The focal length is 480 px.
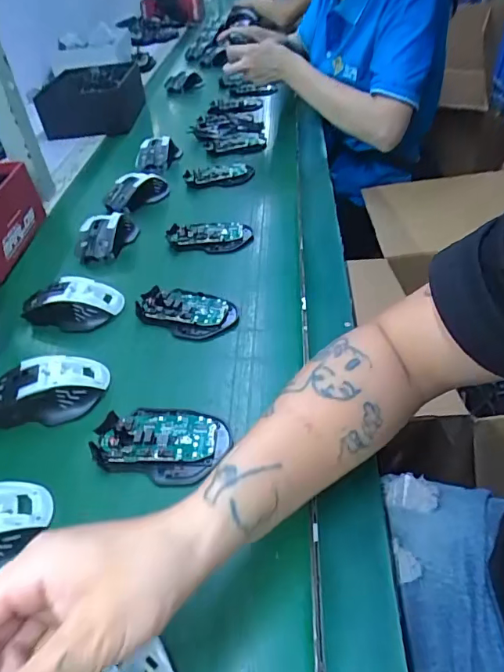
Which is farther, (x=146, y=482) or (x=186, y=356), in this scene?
(x=186, y=356)

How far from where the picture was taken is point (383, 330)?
0.359m

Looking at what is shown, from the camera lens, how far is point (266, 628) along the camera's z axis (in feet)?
1.024

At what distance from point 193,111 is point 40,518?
120.3 centimetres

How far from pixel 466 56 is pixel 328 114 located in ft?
2.185

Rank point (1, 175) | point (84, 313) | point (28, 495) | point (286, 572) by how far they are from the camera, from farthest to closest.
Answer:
point (1, 175)
point (84, 313)
point (28, 495)
point (286, 572)

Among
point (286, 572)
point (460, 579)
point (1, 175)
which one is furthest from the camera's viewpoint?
point (1, 175)

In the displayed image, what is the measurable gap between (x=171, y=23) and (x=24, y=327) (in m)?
1.619

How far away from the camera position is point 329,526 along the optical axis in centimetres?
35.9

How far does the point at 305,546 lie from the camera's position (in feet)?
1.145

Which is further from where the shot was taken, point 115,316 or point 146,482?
point 115,316

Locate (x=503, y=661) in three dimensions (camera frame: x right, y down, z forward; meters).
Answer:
(0.197, 0.255, 0.373)

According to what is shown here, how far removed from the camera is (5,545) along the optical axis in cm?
34.6

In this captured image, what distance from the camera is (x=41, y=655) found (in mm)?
197

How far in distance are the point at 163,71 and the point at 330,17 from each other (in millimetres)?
660

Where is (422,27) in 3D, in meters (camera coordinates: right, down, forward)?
(0.272, -0.494, 0.762)

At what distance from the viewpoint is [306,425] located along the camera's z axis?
12.43 inches

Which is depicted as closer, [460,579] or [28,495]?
[28,495]

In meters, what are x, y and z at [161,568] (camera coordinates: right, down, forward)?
(-0.043, 0.112, 0.229)

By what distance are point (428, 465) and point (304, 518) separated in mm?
368

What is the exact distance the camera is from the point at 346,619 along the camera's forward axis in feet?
1.032

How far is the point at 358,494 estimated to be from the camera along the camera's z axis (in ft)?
1.218

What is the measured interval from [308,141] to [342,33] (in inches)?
7.63
